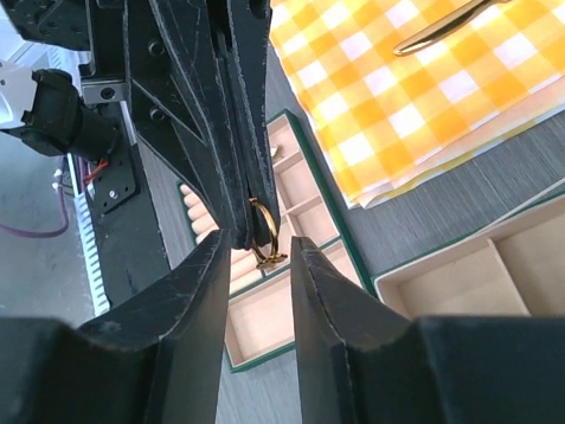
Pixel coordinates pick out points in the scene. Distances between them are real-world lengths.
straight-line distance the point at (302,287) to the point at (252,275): 35 cm
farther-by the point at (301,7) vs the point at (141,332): 43 cm
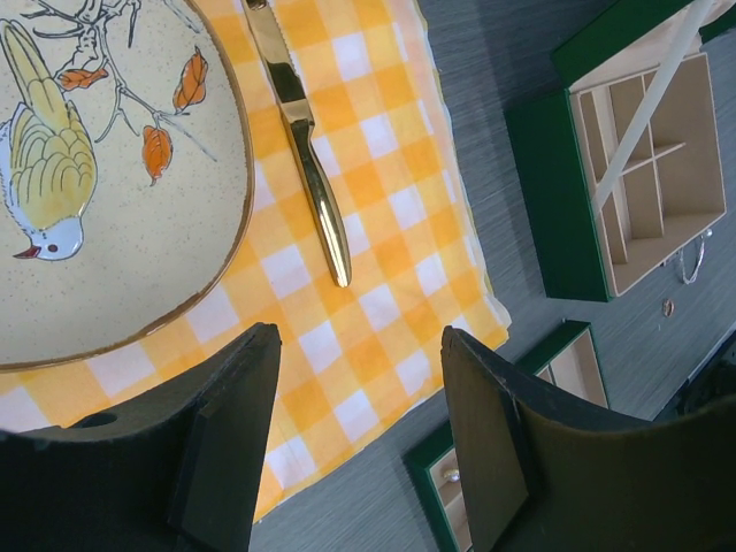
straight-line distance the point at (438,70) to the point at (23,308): 30 cm
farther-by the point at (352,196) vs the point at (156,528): 23 cm
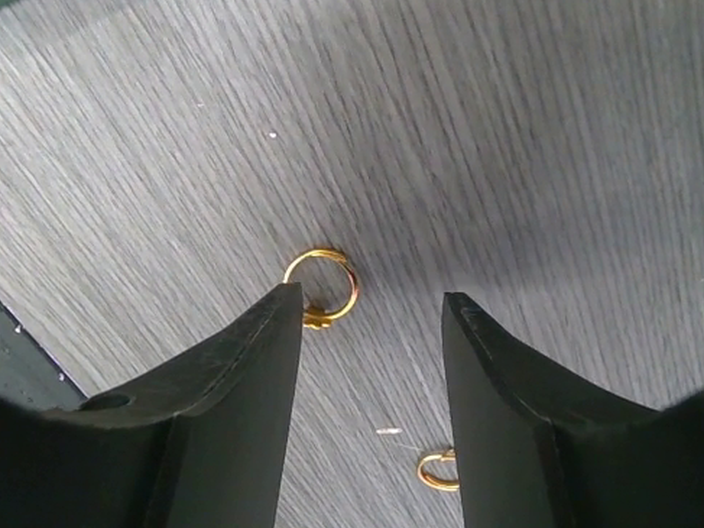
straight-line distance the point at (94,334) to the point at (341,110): 11 cm
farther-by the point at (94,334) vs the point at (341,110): 5 cm
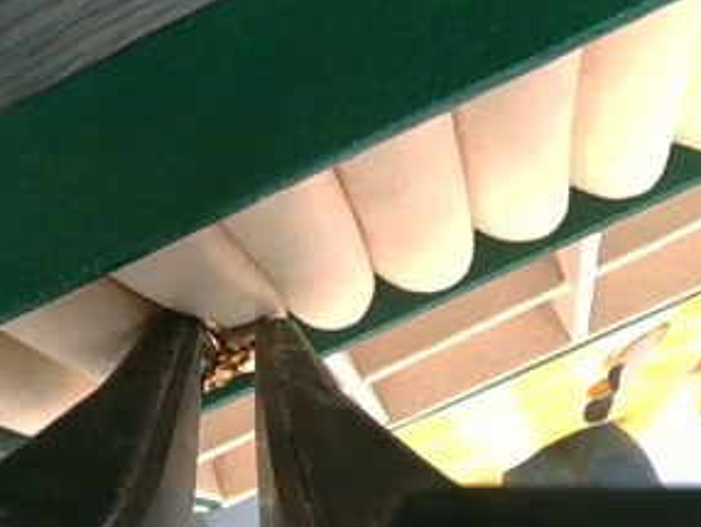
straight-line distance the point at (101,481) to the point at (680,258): 17 cm
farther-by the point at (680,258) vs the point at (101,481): 15 cm
